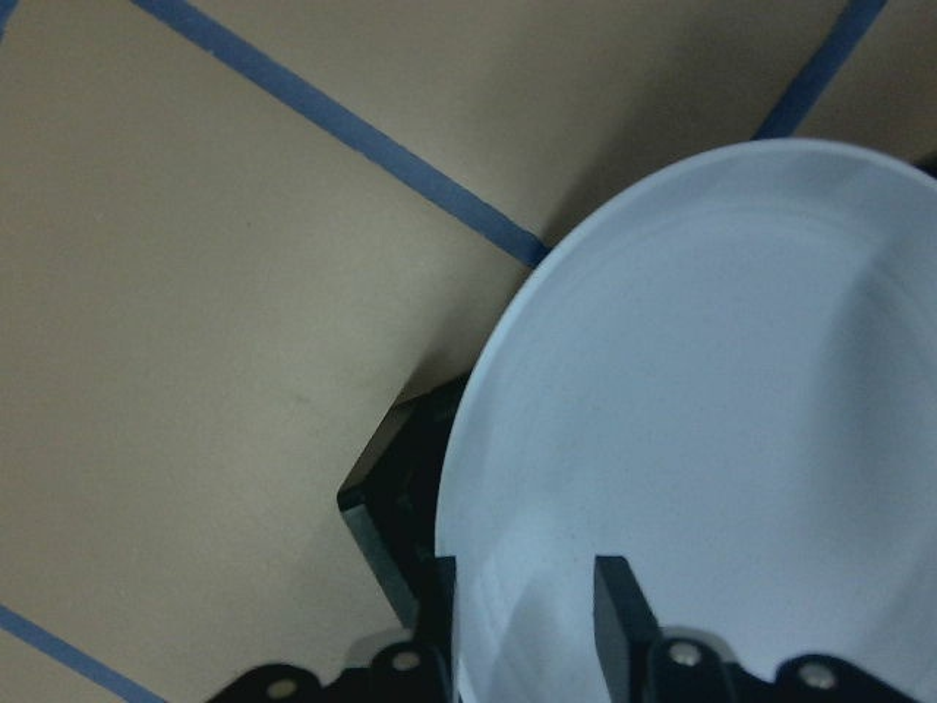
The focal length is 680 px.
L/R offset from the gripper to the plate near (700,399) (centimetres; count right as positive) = 5.2
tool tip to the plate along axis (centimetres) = 3.7
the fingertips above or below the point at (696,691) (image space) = above
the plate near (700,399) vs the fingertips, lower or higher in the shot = higher
